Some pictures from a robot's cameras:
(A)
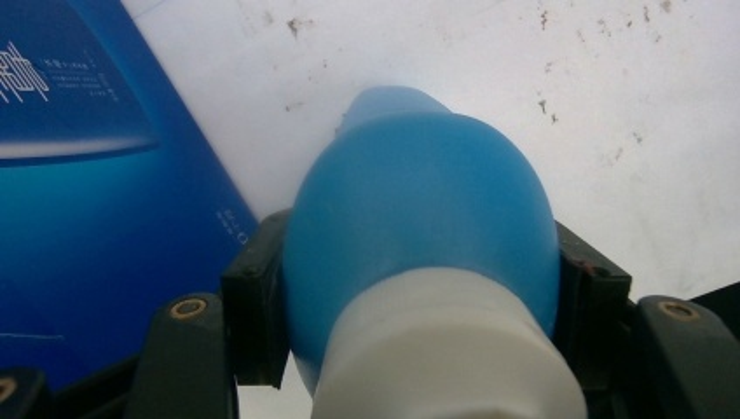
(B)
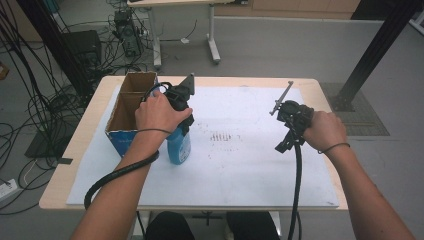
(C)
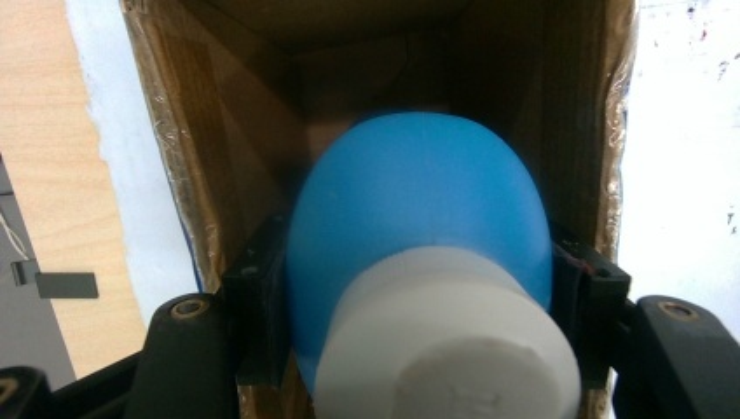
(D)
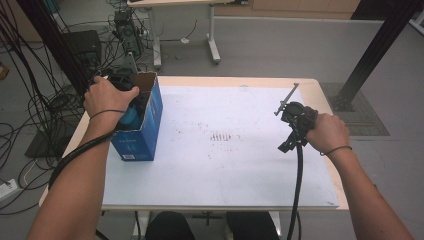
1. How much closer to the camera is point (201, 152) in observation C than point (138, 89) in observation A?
82 mm.
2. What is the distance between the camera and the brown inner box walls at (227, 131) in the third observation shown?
~108 mm.
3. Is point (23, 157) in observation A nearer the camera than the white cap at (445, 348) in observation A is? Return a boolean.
False
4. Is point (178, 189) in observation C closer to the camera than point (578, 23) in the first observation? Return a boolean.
True
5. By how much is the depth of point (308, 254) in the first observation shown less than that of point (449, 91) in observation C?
147 mm.
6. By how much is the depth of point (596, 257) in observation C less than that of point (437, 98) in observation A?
133 mm.
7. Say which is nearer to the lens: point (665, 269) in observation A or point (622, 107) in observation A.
Point (622, 107) in observation A.
